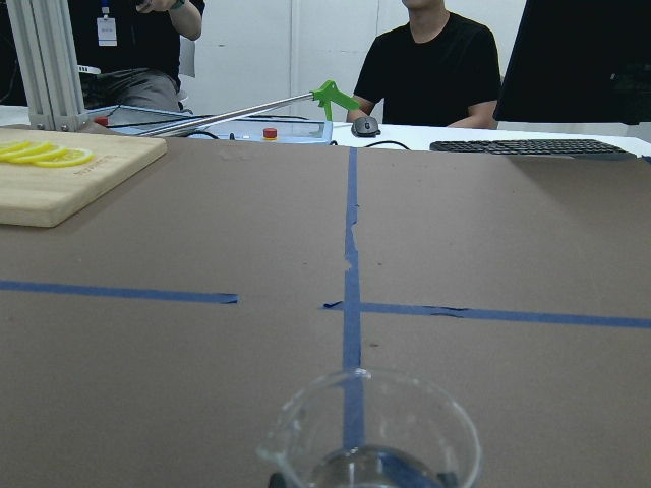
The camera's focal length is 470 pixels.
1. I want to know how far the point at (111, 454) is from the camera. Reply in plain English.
That's 7.5 inches.
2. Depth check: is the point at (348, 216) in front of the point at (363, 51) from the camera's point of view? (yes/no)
Yes
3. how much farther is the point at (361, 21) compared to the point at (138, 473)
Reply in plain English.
Roughly 84.3 inches farther from the camera.
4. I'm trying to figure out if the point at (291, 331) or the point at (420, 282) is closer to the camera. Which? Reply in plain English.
That would be the point at (291, 331).
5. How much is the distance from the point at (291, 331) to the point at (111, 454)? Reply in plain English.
Roughly 4.3 inches in a straight line.
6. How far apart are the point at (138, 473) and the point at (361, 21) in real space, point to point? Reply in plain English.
Somewhere around 96.8 inches.
